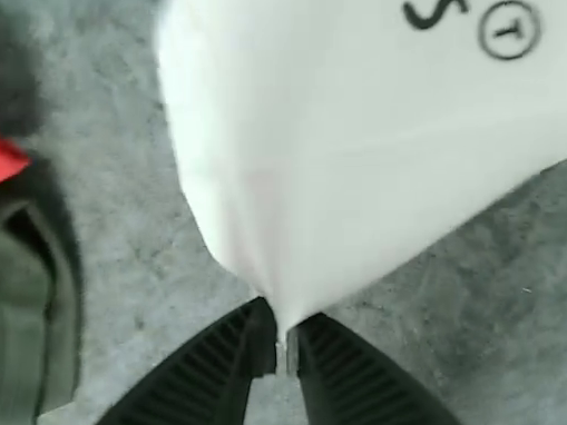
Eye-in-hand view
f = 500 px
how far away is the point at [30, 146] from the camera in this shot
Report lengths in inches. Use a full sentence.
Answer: The distance from the camera to the point at [30, 146] is 6.9in.
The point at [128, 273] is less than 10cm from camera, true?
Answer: No.
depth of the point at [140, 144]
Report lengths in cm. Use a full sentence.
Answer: Measured from the camera, the point at [140, 144] is 17.5cm away.
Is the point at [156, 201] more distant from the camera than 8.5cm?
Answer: Yes.
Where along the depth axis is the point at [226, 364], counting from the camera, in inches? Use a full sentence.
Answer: The camera sees the point at [226, 364] at a depth of 4.1in.
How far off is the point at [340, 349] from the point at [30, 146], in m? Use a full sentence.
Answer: In the real scene, the point at [30, 146] and the point at [340, 349] are separated by 0.129m, point to point.
